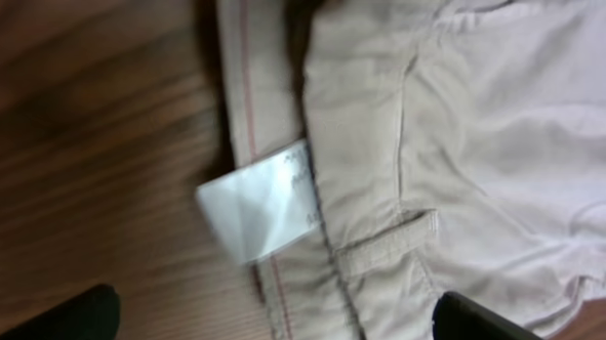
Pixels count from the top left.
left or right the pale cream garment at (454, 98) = Right.
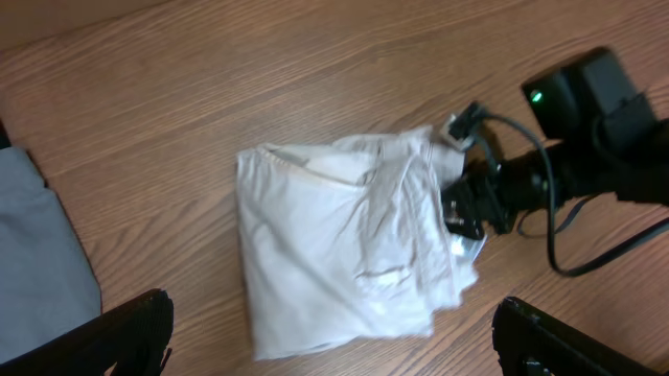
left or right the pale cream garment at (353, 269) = Right.
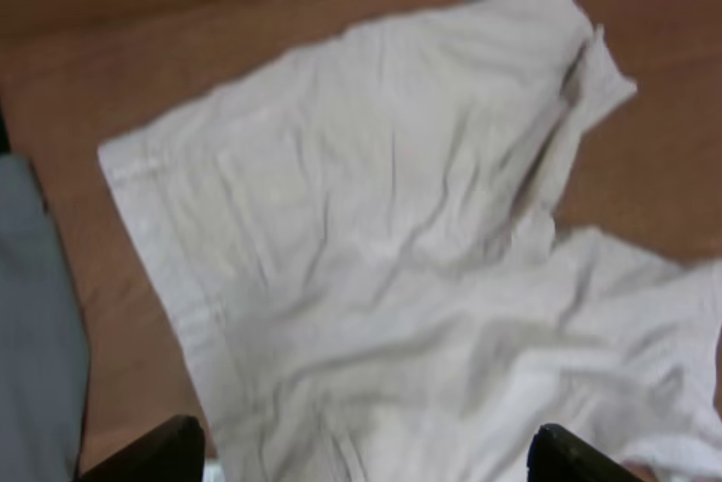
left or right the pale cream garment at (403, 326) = Right.
